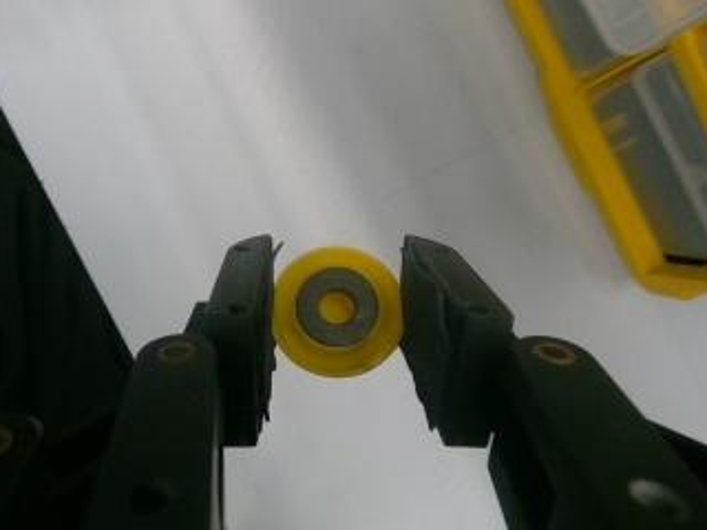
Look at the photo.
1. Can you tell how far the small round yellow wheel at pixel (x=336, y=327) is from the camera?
9 cm
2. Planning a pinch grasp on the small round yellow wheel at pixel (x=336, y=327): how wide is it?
2 cm
